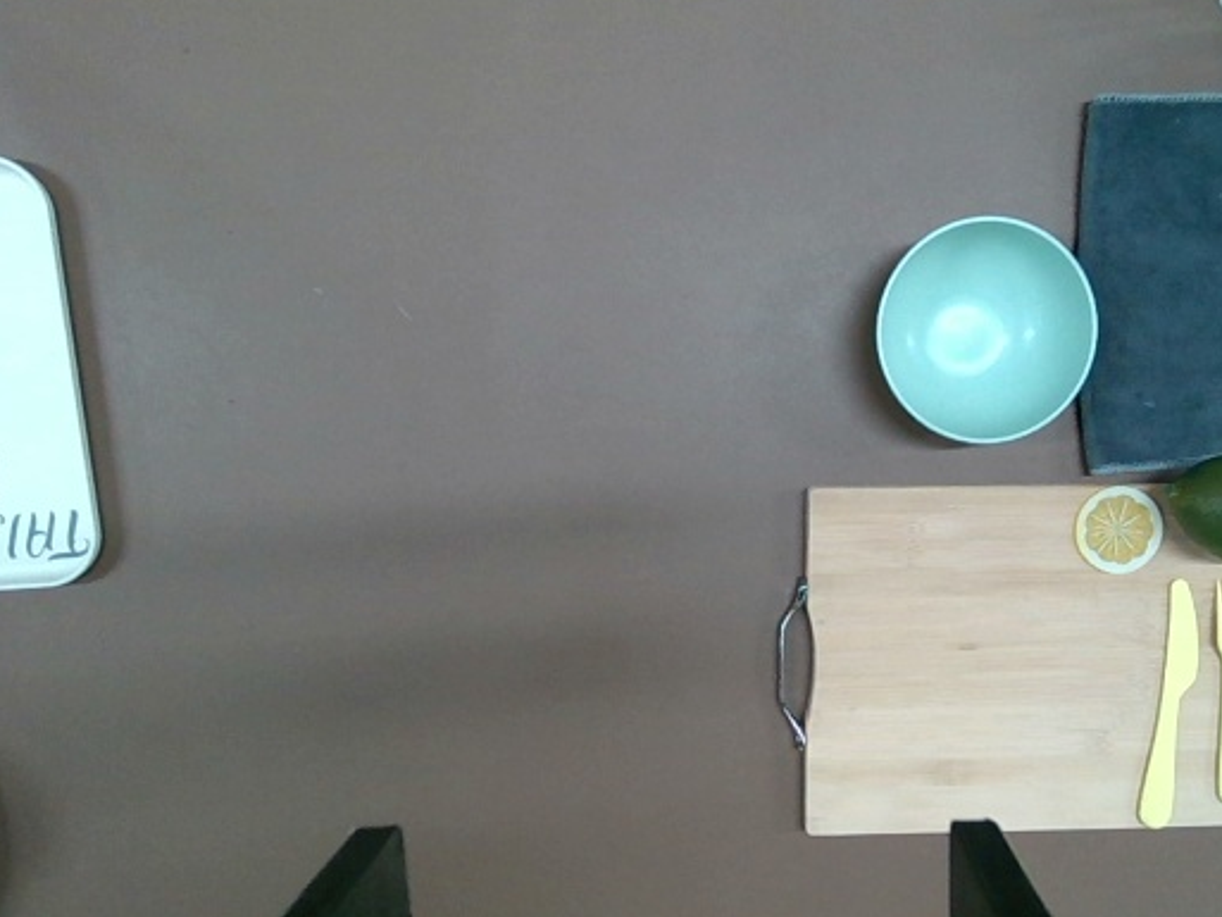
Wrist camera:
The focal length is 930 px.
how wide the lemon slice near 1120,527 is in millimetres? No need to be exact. 58
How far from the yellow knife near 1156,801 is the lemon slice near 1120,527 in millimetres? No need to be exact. 194
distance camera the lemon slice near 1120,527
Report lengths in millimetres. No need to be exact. 605
